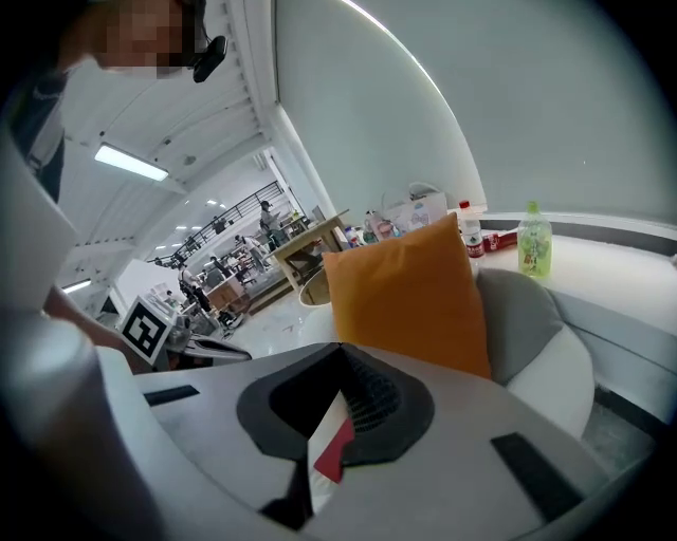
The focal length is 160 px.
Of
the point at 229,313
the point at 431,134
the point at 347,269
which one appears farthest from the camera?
the point at 229,313

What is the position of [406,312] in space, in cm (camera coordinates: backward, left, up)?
(-31.8, -14.3, -10.2)

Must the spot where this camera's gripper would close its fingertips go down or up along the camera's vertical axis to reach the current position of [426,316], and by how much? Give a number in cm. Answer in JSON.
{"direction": "down", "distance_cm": 5.5}

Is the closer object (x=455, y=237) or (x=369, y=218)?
(x=455, y=237)

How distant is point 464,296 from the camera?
0.922 feet

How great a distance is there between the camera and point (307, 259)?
5.783 ft

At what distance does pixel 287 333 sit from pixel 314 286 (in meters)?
0.86

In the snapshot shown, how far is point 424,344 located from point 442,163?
74.7 centimetres

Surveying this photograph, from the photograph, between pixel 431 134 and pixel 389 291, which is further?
pixel 431 134

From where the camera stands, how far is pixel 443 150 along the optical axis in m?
0.53

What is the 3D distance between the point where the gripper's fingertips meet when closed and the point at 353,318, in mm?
280

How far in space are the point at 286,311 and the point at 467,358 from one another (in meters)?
2.14

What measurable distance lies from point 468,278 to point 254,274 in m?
4.75

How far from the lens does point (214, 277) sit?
3.02 meters

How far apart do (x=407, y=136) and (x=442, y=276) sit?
2.451 feet

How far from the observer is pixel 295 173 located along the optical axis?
7.785 ft

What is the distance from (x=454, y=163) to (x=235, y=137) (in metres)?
3.44

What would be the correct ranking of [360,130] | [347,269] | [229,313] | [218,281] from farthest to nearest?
[218,281], [229,313], [360,130], [347,269]

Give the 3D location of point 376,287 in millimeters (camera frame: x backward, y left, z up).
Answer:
(-356, -83, -53)

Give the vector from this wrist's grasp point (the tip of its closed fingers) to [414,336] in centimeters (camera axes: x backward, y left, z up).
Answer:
(-19.8, -16.5, -10.0)

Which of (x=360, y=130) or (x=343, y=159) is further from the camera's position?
(x=343, y=159)

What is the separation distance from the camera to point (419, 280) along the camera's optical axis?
31.9 centimetres

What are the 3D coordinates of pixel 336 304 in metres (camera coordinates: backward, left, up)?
(-0.418, 0.007, -0.107)

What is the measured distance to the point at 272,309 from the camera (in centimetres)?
242.8

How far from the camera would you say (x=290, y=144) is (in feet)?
5.88

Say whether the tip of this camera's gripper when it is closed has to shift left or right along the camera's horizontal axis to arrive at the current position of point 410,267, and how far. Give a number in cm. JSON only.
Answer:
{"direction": "right", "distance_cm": 16.3}

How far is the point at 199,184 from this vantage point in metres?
2.36
